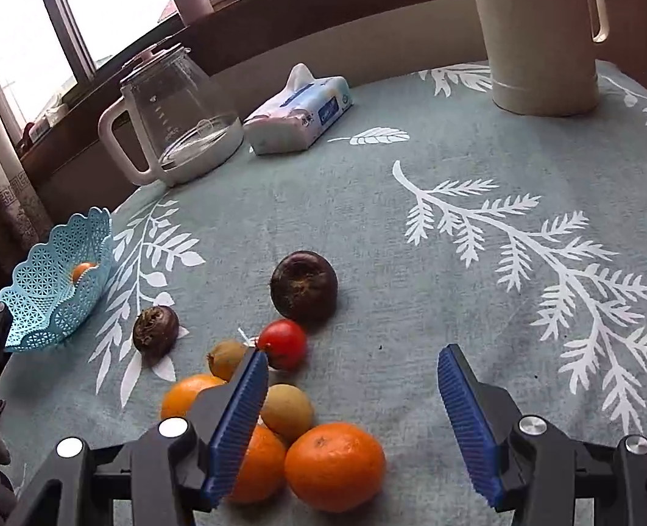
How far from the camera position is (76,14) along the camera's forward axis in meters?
0.702

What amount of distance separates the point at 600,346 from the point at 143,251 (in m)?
0.425

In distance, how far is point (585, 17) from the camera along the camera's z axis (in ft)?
0.760

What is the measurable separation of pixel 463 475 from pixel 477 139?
0.272m

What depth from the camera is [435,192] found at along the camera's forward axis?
26.6 centimetres

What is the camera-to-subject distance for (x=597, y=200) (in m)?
0.198

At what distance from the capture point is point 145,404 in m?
0.223

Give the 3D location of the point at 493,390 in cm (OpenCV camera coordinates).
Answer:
(4.5, 3.4, 8.8)

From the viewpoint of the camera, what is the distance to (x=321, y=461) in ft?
0.412

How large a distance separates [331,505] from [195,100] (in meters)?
0.518

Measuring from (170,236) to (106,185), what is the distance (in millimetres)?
648

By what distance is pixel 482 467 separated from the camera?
0.232 ft

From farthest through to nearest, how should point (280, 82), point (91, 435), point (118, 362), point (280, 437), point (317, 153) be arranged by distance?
point (280, 82) → point (317, 153) → point (118, 362) → point (91, 435) → point (280, 437)

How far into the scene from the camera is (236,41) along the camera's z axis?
1.945ft

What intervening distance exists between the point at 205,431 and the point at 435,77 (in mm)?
506

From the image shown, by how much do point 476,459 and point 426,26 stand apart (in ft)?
2.059

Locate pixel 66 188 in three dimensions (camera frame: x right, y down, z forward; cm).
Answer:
(-76.1, -21.3, 89.8)

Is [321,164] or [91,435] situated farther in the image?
[321,164]

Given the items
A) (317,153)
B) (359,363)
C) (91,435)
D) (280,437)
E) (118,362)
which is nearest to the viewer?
(280,437)

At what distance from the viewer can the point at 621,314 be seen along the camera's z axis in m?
0.141

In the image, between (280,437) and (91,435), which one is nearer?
(280,437)

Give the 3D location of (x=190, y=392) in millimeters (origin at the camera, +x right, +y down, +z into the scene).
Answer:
(-69, 66, 176)

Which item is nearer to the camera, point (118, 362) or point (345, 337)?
point (345, 337)
